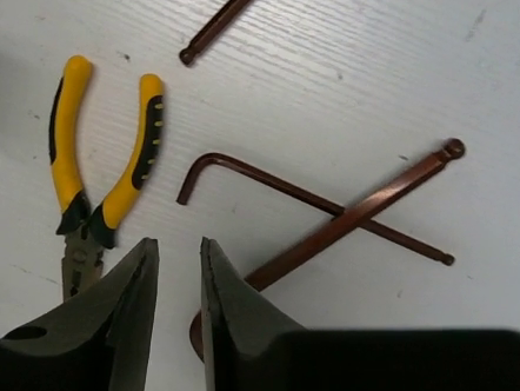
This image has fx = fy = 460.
Query: If you number the objects in this photo along a horizontal line so that the reddish-brown hex key at (434, 164) gets a larger number than the long hex key at (222, 160), do you start counting from the left or right?
Result: left
Query: If I put my fingers on the left side of the long hex key at (222, 160), from the camera's view, are they between the long hex key at (222, 160) and the reddish-brown hex key at (434, 164)?
Result: no
Query: Which way, right or left, should you tell someone standing in front of the camera and facing it to turn so the pliers at (88, 232) is straight ahead?
Result: right
